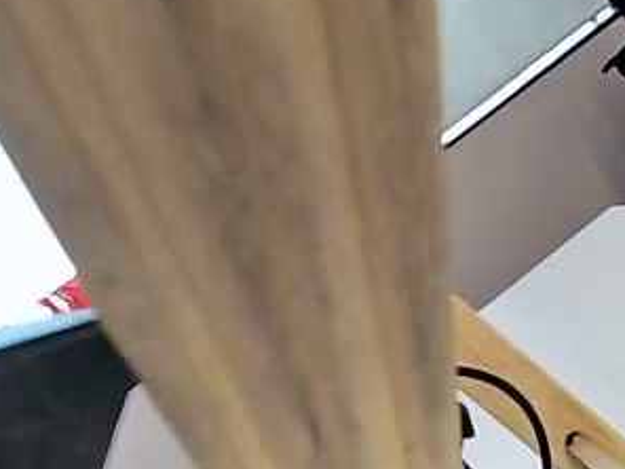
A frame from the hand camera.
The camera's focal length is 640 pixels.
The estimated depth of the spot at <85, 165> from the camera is 7 cm.
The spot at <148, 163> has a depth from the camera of 7 cm.
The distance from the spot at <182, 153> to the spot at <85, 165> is 1 cm.
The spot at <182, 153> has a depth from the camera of 7 cm.
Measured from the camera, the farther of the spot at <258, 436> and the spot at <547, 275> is the spot at <547, 275>.
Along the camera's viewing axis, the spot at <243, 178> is 7 cm out.
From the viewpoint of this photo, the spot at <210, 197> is 7 cm away.
